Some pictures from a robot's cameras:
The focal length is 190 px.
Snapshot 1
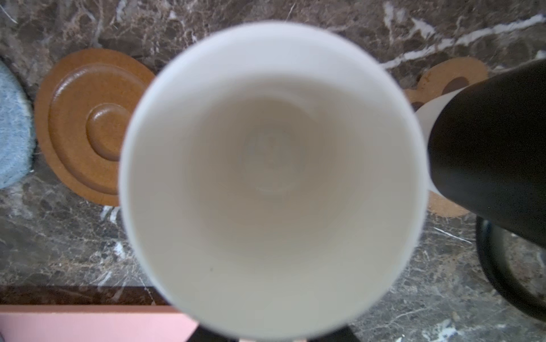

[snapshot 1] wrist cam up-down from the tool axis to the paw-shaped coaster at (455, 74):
8.2 cm up
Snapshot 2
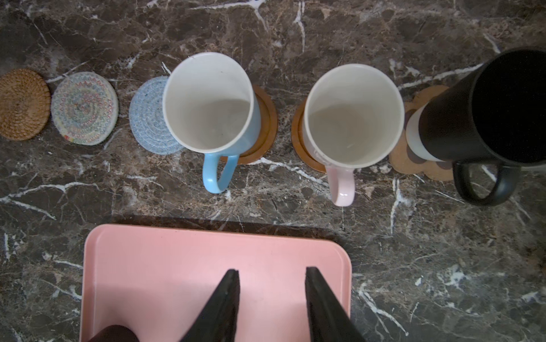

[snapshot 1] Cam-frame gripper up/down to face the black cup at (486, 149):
up
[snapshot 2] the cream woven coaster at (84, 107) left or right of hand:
left
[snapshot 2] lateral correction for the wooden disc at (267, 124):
0.4 cm to the left
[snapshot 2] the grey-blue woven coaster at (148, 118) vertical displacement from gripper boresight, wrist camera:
2.3 cm up
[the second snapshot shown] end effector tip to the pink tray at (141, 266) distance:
28.5 cm
